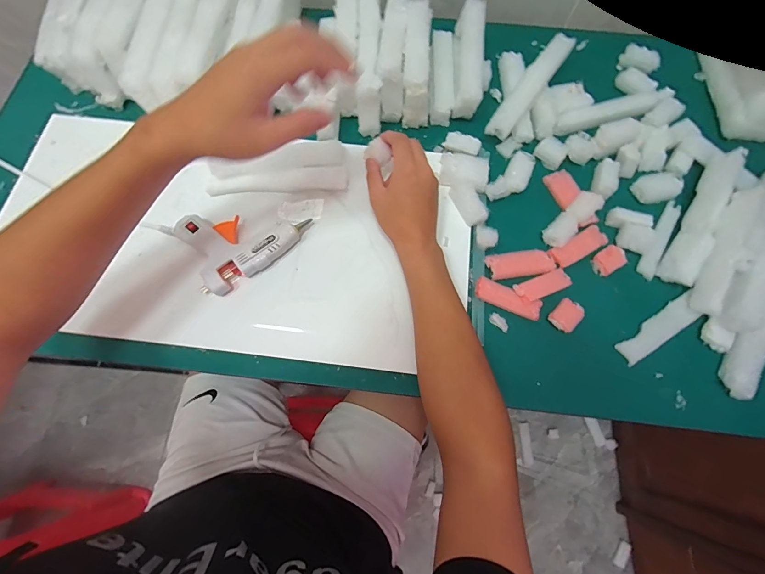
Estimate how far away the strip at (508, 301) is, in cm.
42.4
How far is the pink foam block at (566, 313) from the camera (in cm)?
42.0
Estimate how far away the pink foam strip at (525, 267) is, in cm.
43.2
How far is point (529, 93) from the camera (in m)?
0.485
